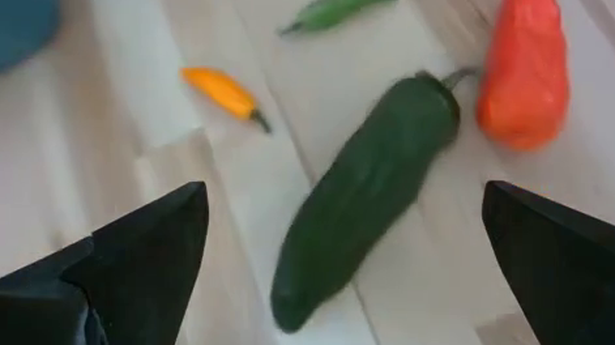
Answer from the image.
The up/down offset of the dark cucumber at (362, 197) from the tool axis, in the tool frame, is 4 cm down.
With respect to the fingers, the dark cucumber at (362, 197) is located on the right.
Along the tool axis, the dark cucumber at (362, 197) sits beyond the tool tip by 7 cm.
